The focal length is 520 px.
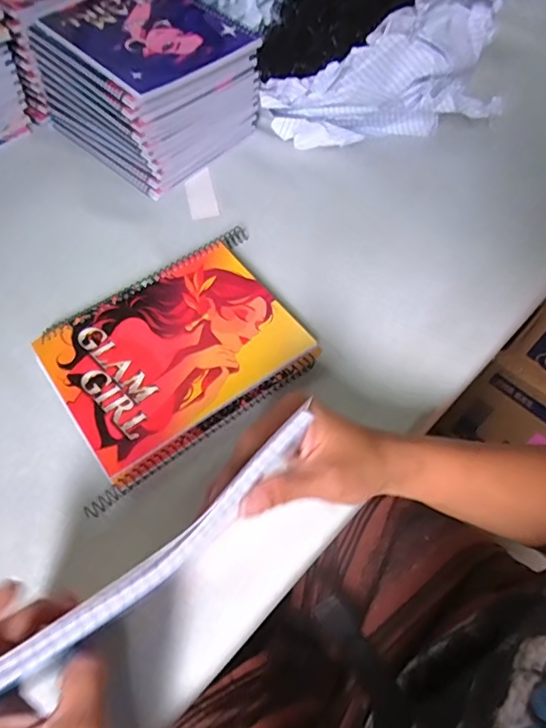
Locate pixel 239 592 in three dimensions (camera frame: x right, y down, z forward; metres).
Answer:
(-0.023, 0.155, 0.355)

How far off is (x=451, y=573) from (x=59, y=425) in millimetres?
353

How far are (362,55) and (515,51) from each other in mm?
349

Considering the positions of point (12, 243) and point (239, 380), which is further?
point (12, 243)

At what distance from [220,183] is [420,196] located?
0.218 m

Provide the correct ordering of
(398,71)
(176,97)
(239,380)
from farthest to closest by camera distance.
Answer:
1. (398,71)
2. (176,97)
3. (239,380)

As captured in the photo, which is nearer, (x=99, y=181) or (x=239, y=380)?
(x=239, y=380)

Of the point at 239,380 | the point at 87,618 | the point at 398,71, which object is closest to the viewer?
the point at 87,618

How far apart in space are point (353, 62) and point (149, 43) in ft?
0.667

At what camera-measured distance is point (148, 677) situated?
12.76 inches

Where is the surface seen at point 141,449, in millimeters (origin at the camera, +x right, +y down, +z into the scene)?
(-100, 64, 389)

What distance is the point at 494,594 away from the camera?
44.1 cm

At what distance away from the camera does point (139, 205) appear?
0.546 meters

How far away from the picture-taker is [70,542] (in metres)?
0.365

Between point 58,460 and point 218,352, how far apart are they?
15.2 centimetres

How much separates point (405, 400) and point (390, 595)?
17.1cm

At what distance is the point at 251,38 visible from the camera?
50.3 cm

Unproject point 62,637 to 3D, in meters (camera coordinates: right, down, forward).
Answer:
(-0.087, 0.112, 0.210)

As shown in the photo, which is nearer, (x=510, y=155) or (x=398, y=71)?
(x=398, y=71)

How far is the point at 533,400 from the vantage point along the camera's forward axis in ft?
2.815

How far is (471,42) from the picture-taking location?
1.750 feet

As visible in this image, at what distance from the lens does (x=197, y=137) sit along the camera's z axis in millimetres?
537

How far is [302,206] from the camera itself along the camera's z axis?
0.548m
